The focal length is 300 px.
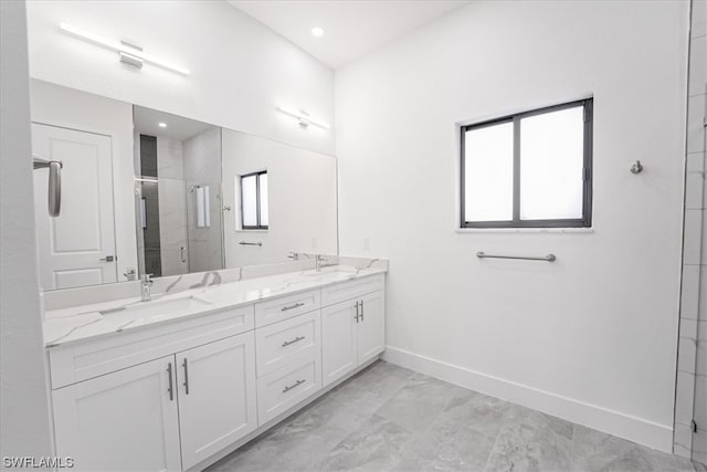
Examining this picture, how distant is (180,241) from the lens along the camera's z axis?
202 cm

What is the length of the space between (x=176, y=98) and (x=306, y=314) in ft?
5.49

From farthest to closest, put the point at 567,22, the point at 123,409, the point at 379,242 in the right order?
the point at 379,242, the point at 567,22, the point at 123,409

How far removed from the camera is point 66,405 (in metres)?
1.11

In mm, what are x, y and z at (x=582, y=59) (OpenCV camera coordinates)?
(1408, -1086, 1833)

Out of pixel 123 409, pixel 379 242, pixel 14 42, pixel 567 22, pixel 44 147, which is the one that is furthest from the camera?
pixel 379 242

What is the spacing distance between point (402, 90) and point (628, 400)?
8.83 feet

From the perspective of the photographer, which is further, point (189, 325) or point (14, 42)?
point (189, 325)

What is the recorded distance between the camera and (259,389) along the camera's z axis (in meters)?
1.73

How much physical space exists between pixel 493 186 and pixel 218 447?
2442mm

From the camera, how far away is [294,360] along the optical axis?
1.94 meters

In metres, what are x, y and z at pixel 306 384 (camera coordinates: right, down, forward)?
(-0.32, 1.01, 2.03)

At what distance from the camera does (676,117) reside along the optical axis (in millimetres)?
1580

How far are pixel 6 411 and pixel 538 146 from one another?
8.50 feet

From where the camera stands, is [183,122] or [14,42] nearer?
[14,42]

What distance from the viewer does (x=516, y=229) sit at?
6.86ft

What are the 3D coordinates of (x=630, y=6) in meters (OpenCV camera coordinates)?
(1.55, -1.29, 1.67)

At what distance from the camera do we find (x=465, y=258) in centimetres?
234

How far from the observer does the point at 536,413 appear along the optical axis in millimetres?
2006

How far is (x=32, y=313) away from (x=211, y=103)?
215 centimetres

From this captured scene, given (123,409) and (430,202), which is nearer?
(123,409)

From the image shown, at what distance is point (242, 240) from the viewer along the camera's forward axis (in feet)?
7.86

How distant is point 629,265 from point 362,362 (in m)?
1.94
